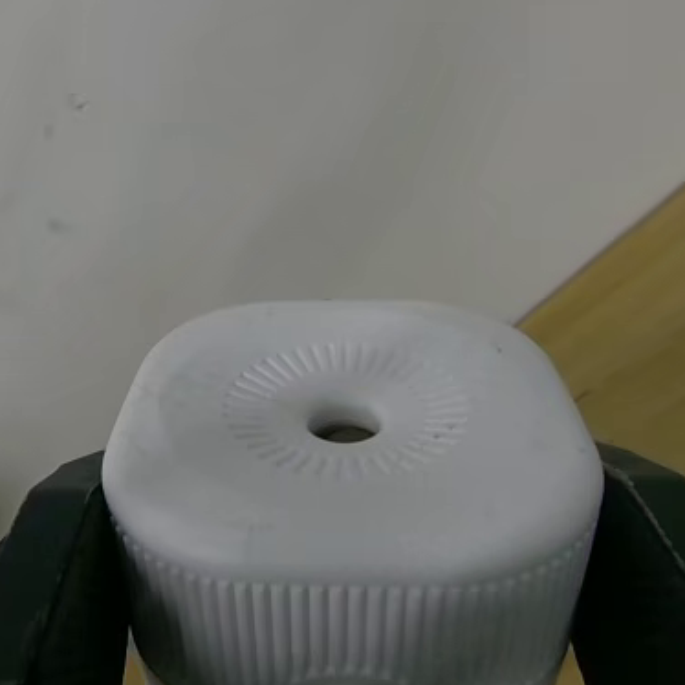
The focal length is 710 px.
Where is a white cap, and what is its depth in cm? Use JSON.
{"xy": [356, 605], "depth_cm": 6.6}
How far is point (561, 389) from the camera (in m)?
0.09
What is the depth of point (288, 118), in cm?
19.7
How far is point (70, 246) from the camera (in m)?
0.21
